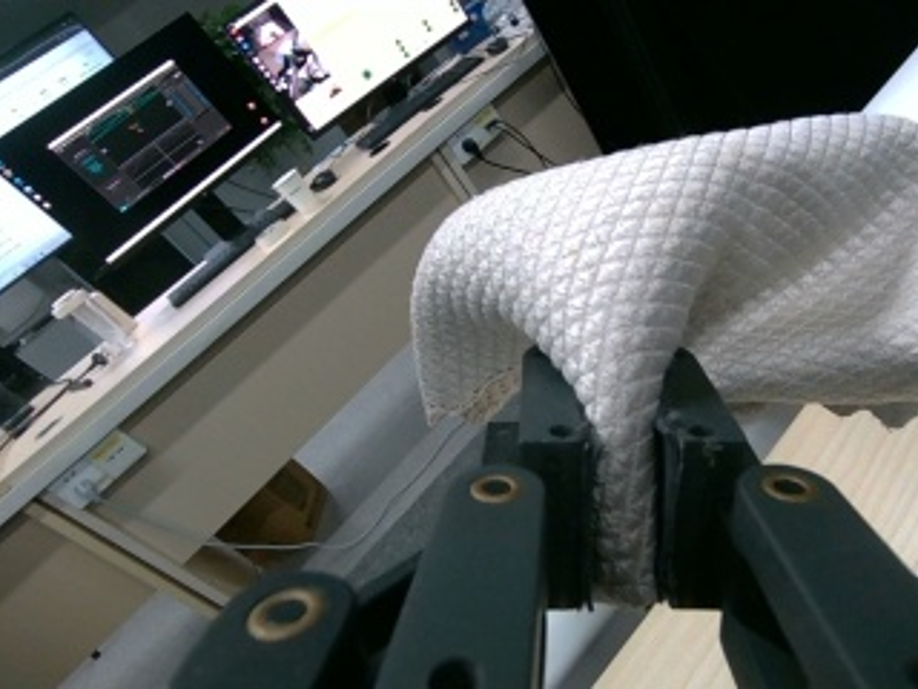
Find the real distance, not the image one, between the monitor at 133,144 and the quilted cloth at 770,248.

1939 millimetres.

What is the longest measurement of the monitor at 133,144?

610 millimetres.

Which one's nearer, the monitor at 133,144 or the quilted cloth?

The quilted cloth.

